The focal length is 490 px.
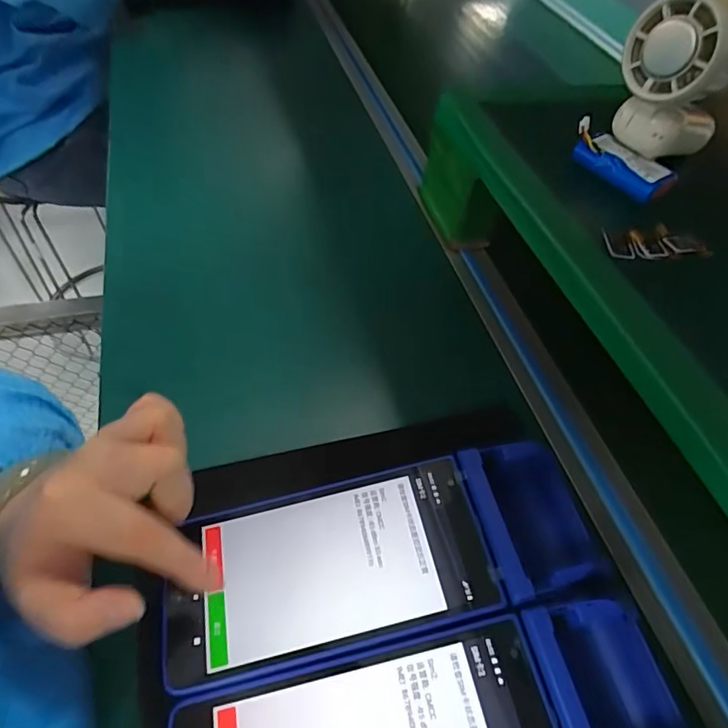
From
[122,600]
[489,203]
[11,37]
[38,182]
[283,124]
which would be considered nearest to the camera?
[122,600]

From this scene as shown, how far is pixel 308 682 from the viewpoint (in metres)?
0.22

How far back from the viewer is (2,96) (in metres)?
0.72

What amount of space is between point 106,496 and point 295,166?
1.07 m

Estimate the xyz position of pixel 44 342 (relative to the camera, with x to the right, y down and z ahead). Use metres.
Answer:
(-0.327, -0.022, 0.504)

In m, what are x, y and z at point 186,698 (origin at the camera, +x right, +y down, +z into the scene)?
(-0.079, 0.149, 0.219)

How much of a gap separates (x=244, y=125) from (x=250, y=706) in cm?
103.1

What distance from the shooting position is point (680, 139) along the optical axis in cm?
32.5

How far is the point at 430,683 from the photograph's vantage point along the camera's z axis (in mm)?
216

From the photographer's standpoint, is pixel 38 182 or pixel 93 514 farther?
pixel 38 182

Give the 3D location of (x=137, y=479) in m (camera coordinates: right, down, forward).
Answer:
(-0.098, 0.050, 0.213)

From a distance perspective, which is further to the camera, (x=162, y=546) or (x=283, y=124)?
(x=283, y=124)

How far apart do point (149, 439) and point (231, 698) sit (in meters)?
0.12

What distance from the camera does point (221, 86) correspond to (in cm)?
88.6

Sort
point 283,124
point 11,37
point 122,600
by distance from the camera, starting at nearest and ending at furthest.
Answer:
point 122,600, point 11,37, point 283,124

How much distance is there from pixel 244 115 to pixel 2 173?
0.43 metres

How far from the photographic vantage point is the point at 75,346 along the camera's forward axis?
522 millimetres

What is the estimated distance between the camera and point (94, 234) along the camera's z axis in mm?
1446

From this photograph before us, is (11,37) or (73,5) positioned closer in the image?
(73,5)

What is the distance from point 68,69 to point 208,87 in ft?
0.85

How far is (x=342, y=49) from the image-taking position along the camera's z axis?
28.20 inches

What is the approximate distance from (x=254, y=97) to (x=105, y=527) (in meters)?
0.93

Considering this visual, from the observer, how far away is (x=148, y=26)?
2.415ft
